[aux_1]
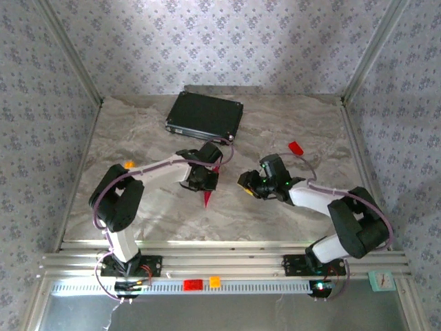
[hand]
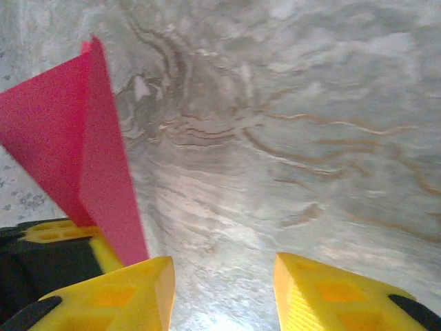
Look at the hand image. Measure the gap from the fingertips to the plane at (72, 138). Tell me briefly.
It's 11.6 centimeters.
